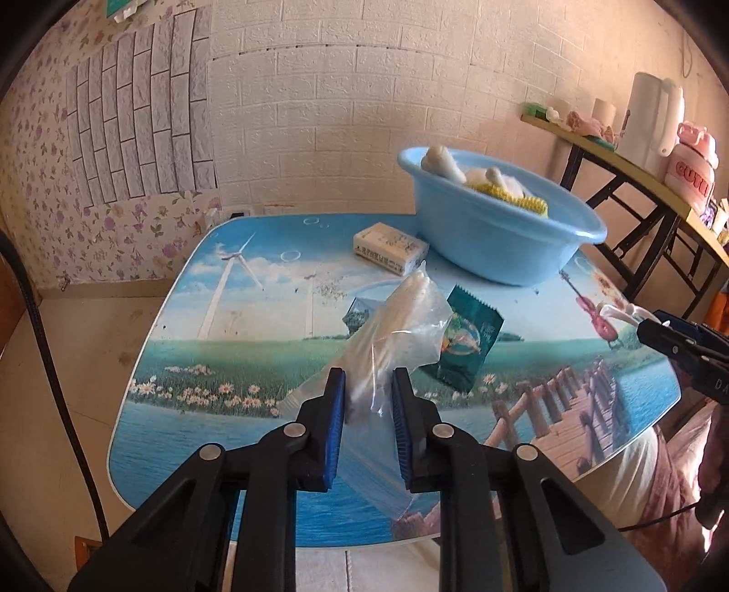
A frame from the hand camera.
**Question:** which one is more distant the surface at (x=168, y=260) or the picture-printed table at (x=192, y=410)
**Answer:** the surface at (x=168, y=260)

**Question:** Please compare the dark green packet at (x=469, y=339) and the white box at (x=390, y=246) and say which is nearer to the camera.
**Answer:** the dark green packet

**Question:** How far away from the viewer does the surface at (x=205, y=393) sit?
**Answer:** 158 mm

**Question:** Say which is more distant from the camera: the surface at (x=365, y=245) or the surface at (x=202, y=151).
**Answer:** the surface at (x=202, y=151)

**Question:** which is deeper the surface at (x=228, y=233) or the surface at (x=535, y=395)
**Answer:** the surface at (x=228, y=233)

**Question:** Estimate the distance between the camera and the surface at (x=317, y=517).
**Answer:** 112 mm

